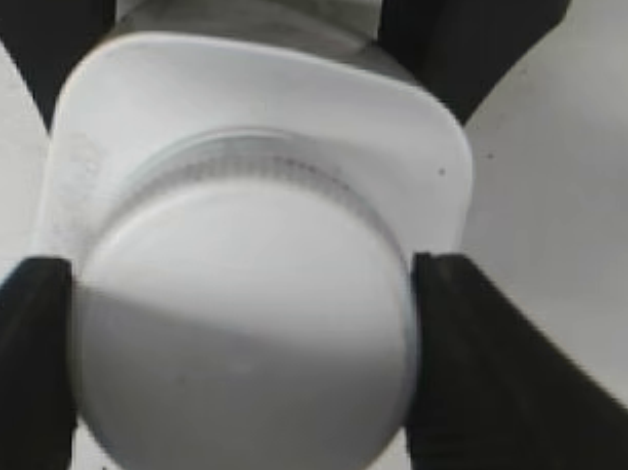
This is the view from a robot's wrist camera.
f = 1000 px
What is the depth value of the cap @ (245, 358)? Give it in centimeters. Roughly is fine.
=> 11 centimeters
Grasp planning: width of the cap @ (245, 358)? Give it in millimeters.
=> 38 millimeters
